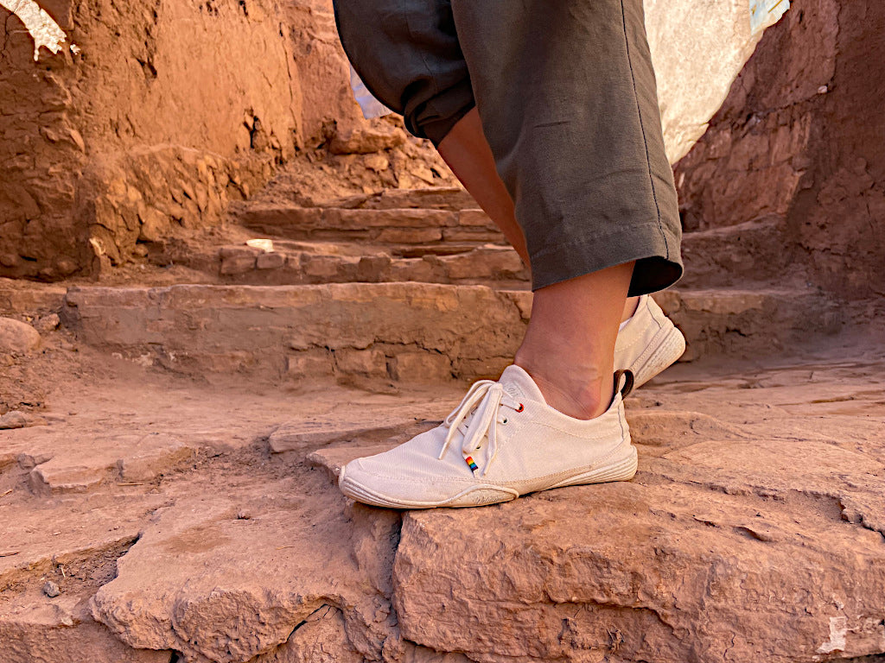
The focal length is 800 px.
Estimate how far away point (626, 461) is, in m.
0.761
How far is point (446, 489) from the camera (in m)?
0.696
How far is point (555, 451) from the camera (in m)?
0.721
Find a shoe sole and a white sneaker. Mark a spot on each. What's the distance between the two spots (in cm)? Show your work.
Shoe sole: pixel (494, 491), depth ≈ 70.5 cm
White sneaker: pixel (494, 452), depth ≈ 70.7 cm
Difference in the image plane ≈ 3.4 cm
Depth difference = 70.7 − 70.5 = 0.2 cm
Straight-line distance = √(difference in the image plane² + depth difference²) = √(3.4² + 0.2²) = 3.4 cm
